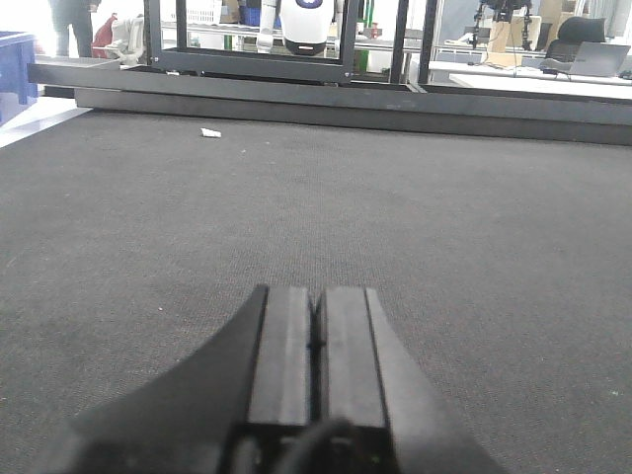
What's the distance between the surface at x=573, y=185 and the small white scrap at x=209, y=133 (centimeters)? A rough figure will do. 57 centimeters or so.
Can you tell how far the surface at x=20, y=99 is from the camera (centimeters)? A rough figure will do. 102 centimeters.
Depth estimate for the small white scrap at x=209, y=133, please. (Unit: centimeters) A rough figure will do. I'd estimate 83 centimeters.
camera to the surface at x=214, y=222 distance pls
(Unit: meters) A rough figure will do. That's 0.51 meters.
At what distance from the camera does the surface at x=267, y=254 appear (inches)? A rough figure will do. Estimated at 18 inches.
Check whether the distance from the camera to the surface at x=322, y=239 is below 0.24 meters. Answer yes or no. No
